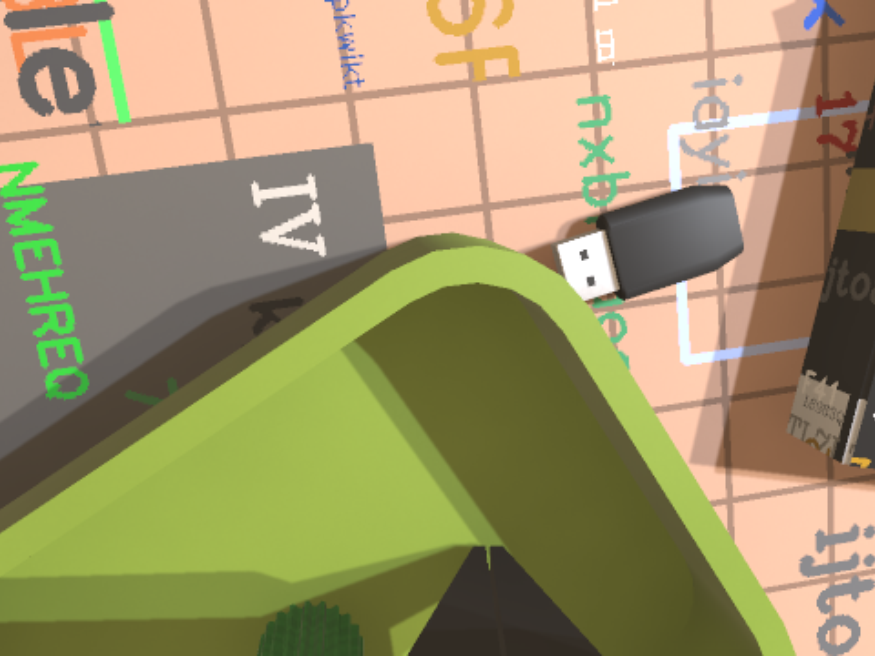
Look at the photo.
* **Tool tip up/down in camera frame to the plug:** up
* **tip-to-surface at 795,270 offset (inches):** right 2.6; up 2.3; forward 0.7
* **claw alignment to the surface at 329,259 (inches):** left 1.3; up 2.5
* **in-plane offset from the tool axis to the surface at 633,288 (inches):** right 1.1; up 2.3
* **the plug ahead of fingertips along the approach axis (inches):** 0.3
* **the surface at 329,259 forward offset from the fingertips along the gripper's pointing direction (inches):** 0.3
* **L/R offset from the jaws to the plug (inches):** right 1.2
